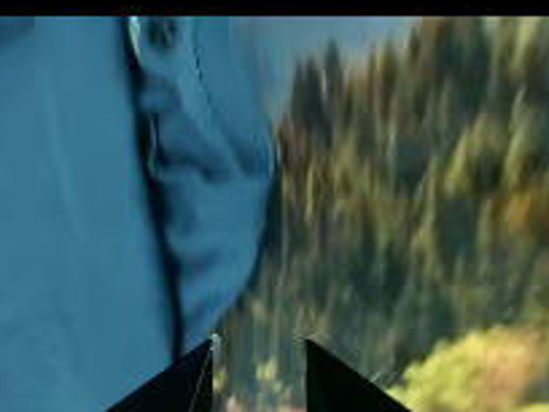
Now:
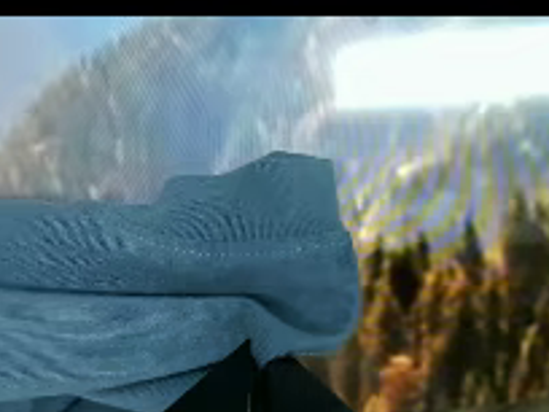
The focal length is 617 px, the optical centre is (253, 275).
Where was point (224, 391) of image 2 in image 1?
on the gripper
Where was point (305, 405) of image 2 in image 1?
on the gripper
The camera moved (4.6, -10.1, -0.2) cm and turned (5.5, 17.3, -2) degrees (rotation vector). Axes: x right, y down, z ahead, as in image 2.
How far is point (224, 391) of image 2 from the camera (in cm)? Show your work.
In image 1: it moves with the camera, so can't triangulate
Depth ≈ 15.4 cm
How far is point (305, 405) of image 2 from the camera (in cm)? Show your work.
In image 1: it moves with the camera, so can't triangulate
Depth ≈ 14.7 cm
